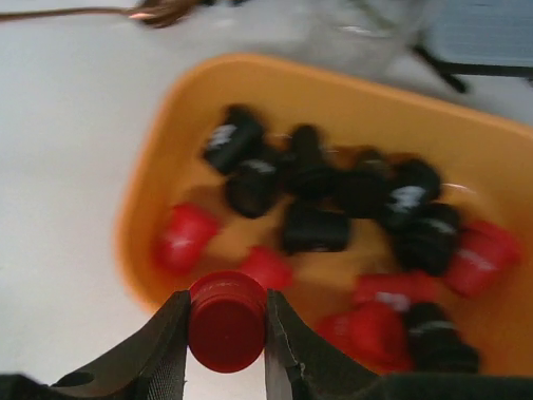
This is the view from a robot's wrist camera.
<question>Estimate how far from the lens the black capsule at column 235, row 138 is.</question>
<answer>~26.7 cm</answer>
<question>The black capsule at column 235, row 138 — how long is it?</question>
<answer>~4.2 cm</answer>
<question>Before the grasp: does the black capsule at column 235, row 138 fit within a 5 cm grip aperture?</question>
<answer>Yes</answer>
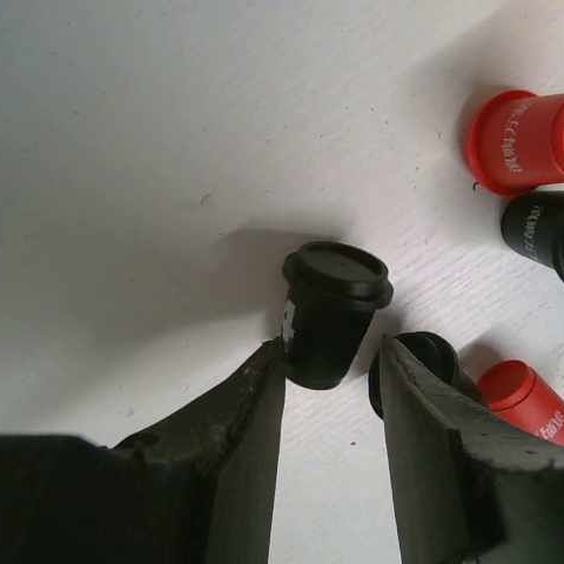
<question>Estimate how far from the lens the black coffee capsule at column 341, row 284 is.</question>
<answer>~13.2 cm</answer>
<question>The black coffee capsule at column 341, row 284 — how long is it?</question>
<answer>~4.6 cm</answer>
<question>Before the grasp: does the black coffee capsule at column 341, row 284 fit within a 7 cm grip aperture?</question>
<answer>Yes</answer>
